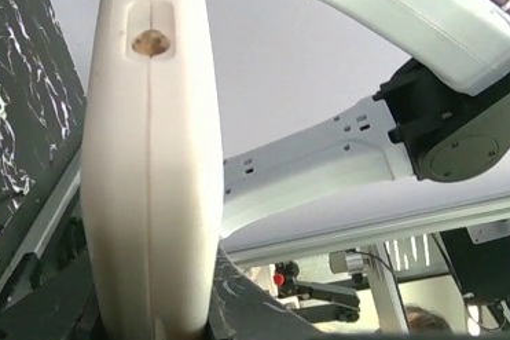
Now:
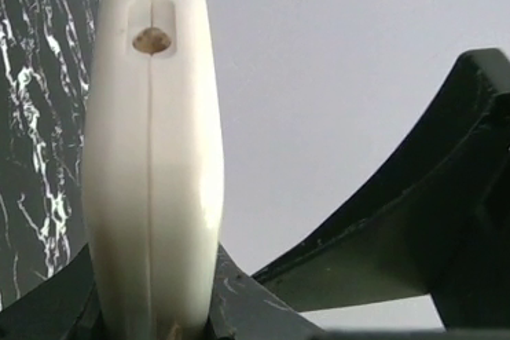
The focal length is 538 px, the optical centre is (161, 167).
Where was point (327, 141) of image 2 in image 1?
[256, 3]
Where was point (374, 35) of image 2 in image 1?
out of view
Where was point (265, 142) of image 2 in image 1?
hidden
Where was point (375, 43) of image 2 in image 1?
out of view
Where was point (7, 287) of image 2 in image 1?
out of view
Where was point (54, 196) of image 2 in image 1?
out of view
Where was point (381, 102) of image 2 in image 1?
out of view
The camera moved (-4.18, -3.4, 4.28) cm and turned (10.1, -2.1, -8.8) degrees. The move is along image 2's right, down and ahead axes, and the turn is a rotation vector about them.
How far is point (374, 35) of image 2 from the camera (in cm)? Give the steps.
In image 1: out of view, so can't triangulate
Estimated depth ≈ 67.3 cm
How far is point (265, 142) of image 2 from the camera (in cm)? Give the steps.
In image 1: hidden, so can't triangulate
Estimated depth ≈ 73.1 cm
